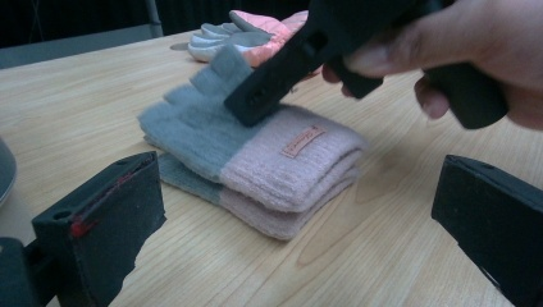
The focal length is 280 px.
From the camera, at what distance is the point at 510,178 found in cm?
7.1

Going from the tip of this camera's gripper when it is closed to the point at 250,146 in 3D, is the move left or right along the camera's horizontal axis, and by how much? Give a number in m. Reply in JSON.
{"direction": "left", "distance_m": 0.022}

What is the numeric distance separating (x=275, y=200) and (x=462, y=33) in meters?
0.112

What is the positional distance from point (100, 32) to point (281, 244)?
1.739 m

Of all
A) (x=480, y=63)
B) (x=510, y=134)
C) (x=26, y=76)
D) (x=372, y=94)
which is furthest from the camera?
(x=26, y=76)

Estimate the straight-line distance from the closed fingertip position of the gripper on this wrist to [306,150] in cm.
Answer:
4.8

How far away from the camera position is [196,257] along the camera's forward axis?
5.73 inches

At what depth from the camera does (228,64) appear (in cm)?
21.2

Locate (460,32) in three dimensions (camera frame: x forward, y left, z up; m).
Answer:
(0.116, -0.080, 0.051)

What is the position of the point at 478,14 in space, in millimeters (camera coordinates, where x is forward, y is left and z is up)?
(112, -84, 57)

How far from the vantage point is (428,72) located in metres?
0.149

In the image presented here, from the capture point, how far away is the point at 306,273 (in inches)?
5.46

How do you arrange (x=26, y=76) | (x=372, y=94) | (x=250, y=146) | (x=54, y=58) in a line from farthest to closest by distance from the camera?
(x=54, y=58)
(x=26, y=76)
(x=372, y=94)
(x=250, y=146)

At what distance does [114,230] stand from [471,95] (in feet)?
0.553

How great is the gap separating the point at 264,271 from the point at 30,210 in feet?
0.498

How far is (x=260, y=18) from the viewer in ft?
1.307

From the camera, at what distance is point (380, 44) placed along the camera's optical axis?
129 millimetres

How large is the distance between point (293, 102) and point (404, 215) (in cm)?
16.3

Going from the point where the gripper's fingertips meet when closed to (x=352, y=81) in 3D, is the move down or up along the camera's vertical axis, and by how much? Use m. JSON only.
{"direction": "up", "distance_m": 0.047}

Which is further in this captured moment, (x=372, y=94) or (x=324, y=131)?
(x=372, y=94)

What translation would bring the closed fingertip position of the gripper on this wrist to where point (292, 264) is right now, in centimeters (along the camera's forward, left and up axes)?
(2.9, -0.1, -4.9)

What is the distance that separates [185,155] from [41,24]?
1.659m

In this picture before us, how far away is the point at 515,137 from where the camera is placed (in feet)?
0.777

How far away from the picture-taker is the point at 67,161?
21.1cm

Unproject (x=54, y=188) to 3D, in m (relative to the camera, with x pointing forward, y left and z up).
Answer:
(0.187, 0.147, -0.024)

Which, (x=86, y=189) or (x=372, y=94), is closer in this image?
(x=86, y=189)

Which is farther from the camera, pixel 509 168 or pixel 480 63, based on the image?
pixel 509 168
